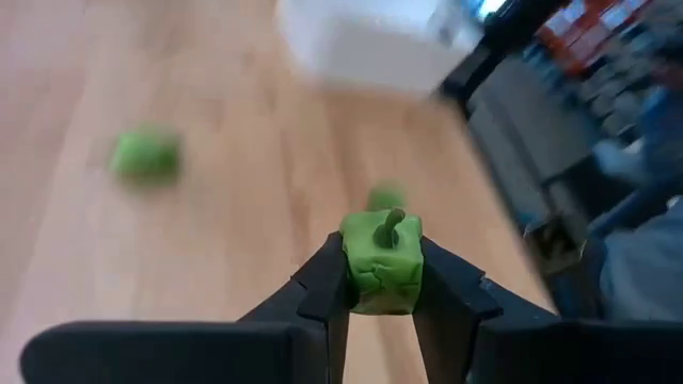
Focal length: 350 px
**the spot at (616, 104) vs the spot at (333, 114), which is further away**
the spot at (616, 104)

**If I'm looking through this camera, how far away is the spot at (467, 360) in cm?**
6.1 cm

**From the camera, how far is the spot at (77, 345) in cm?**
3.5 cm

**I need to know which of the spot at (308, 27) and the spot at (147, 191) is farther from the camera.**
the spot at (308, 27)

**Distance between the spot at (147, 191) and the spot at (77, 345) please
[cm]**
19.7 cm

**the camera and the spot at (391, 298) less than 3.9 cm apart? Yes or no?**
no

